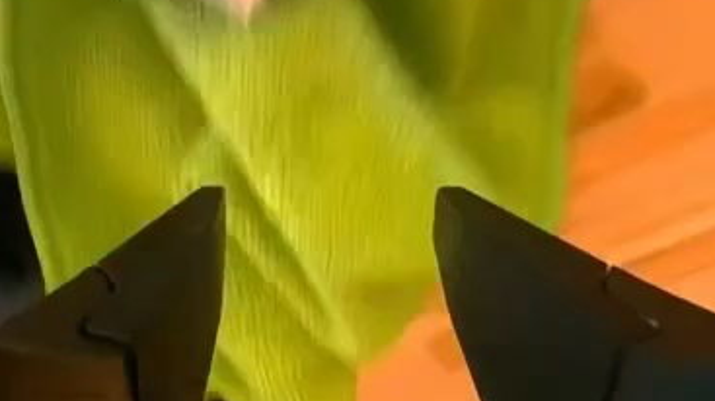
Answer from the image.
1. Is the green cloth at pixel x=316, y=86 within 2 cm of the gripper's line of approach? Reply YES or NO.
YES
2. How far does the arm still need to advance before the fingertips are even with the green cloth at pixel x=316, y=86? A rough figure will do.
0.05 m
